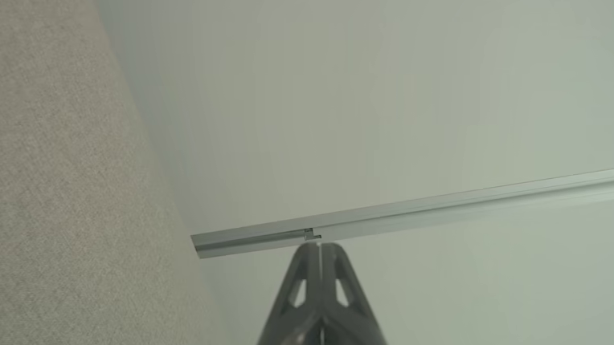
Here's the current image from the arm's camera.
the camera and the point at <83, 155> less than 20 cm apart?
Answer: No
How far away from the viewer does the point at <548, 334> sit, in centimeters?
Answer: About 101.2 cm.
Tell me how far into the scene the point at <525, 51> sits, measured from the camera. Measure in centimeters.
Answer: 71.8 cm.
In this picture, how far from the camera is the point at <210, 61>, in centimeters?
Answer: About 71.2 cm from the camera.
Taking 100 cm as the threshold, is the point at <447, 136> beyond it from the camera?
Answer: No
